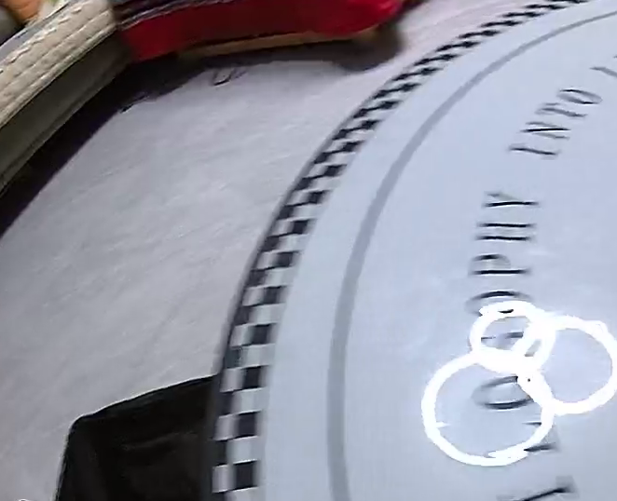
Quick one: the point at (441, 39) nearer the lens than the point at (488, 147)?
A: No
B: Yes
A
how far away is the point at (292, 20) from the point at (171, 20)
A: 0.41 metres
B: 0.24 metres
A
How far are the point at (488, 147) and the point at (212, 156) from each other?
A: 0.43 metres
B: 0.68 metres
C: 1.07 metres
C
